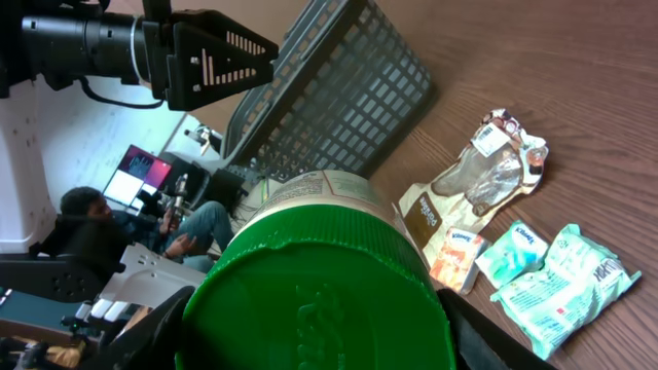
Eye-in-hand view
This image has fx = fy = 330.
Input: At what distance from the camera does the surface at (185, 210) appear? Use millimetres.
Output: Estimated at 2710 millimetres.
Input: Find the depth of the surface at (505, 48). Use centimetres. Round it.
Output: Close to 60 centimetres.
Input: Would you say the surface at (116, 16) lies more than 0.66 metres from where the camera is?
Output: Nope.
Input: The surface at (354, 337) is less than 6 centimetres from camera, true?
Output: Nope.
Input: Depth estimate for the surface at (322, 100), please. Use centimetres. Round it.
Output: The depth is 59 centimetres.
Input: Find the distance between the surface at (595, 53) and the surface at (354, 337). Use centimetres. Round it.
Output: Close to 56 centimetres.
